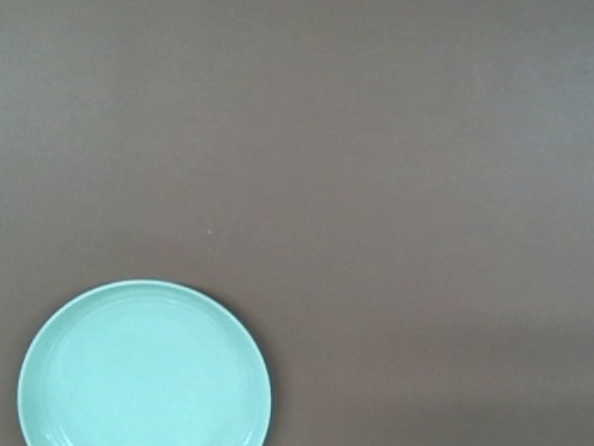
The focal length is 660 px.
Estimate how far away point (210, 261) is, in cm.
53.5
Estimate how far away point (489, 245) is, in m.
0.548
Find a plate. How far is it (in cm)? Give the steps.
Position in the image: (145, 388)
Endpoints: (17, 400), (269, 400)
Apparent size = 269 - 17 = 252 px
Actual size ≈ 19.9 cm
Depth = focal length · actual size / apparent size = 660 · 19.9 / 252 = 52.1 cm
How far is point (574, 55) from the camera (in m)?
0.531
